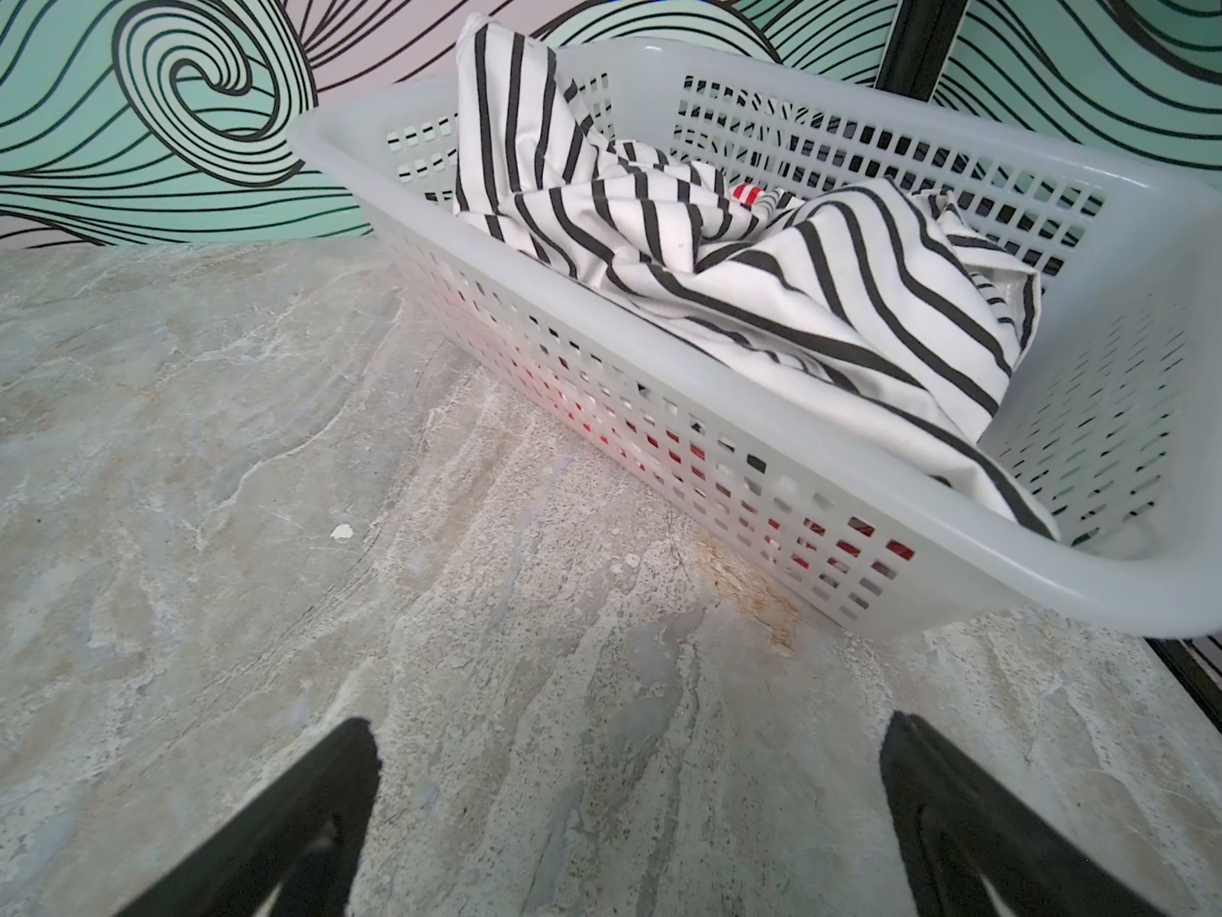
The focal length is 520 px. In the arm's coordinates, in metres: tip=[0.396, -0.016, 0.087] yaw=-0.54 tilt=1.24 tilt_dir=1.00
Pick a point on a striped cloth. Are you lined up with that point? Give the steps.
Striped cloth: at (847, 294)
Going straight down, the gripper lands at: (596, 841)
Gap right in the image ≈ 0.090 m
Gap up in the image ≈ 0.153 m
Image right, in the arm's axes = (cos(yaw), sin(yaw)) = (cos(-0.54), sin(-0.54)) = (0.858, -0.514)
Image up, in the arm's axes = (-sin(yaw), cos(yaw)) = (0.514, 0.858)
Move = gap right * image right + gap up * image up = 0.090 * (0.858, -0.514) + 0.153 * (0.514, 0.858) = (0.156, 0.085) m
Target = tip + move = (0.396, -0.016) + (0.156, 0.085) = (0.552, 0.069) m
Distance to move = sqrt(0.156^2 + 0.085^2) = 0.178 m
Lined up (within 0.02 m)? 0.178 >= 0.02, so no
